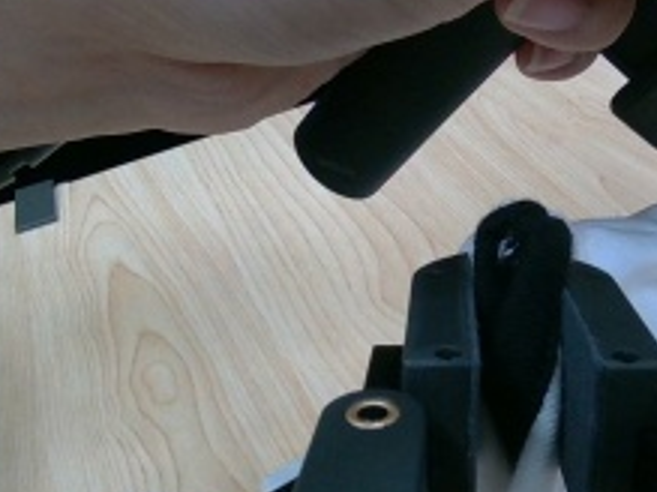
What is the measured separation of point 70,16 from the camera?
0.272 feet

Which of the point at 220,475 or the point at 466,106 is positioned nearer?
the point at 220,475

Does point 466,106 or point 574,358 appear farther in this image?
point 466,106

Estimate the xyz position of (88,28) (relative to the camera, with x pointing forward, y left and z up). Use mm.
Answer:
(85, 28, 26)

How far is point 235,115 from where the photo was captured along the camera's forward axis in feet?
0.343

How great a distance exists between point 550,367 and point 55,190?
37.7cm

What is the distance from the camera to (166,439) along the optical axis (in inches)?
9.81

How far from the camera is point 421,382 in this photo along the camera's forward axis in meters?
0.072

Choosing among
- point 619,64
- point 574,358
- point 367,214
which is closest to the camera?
point 574,358

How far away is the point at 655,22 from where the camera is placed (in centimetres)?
11.9

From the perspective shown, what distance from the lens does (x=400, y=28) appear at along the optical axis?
78mm

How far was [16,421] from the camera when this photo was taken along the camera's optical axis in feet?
0.896

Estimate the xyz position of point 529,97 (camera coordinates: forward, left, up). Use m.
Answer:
(0.399, -0.127, 0.094)

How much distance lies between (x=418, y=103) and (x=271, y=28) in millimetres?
67

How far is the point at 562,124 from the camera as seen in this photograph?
0.367 m

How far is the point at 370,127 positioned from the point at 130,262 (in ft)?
0.743
